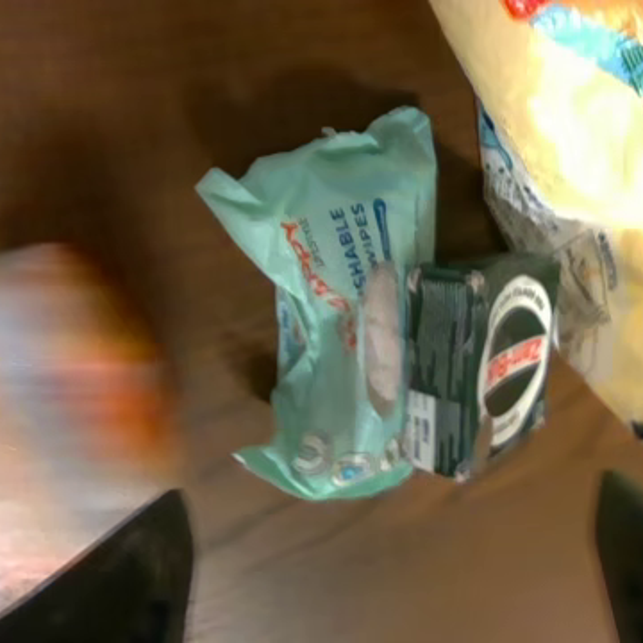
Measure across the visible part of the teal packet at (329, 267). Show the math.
Actual size ≈ 10.7 cm
Edge pixels: (311, 143), (363, 496)
Apparent size = √((363 − 311)² + (496 − 143)²) = 357 px
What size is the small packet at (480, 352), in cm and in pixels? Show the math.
Actual size ≈ 6.2 cm
Edge pixels: (478, 467), (483, 262)
Apparent size = √((483 − 478)² + (467 − 262)²) = 205 px
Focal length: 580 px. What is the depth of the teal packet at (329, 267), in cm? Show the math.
Depth = focal length × actual size / apparent size = 580 × 10.7 / 357 = 17.4 cm
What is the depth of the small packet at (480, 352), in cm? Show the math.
Depth = focal length × actual size / apparent size = 580 × 6.2 / 205 = 17.5 cm
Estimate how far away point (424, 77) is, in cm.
19.4
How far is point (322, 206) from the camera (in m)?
0.16
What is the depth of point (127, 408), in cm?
17.8
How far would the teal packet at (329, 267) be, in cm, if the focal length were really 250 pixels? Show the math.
Depth = focal length × actual size / apparent size = 250 × 10.7 / 357 = 7.5 cm
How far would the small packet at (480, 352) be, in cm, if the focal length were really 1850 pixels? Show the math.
Depth = focal length × actual size / apparent size = 1850 × 6.2 / 205 = 56.0 cm
